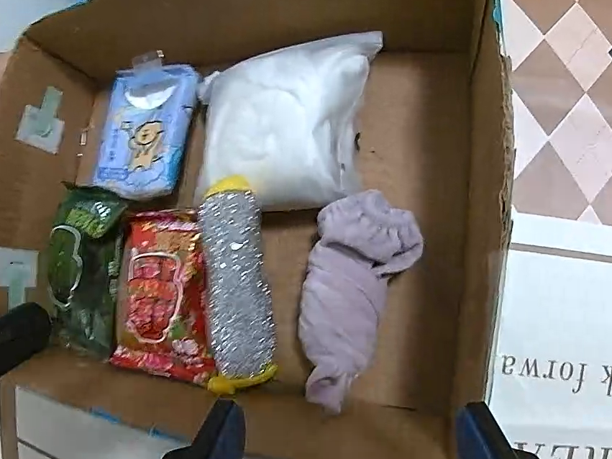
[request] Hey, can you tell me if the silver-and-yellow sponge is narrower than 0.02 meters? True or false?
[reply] false
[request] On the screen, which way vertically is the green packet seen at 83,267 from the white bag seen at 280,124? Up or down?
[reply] down
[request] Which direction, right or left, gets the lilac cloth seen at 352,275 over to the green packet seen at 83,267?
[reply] left
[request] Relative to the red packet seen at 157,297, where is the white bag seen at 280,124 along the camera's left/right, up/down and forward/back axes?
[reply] right 0.083 meters, up 0.094 meters and back 0.035 meters
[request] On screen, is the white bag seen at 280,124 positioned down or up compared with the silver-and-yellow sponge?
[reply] up
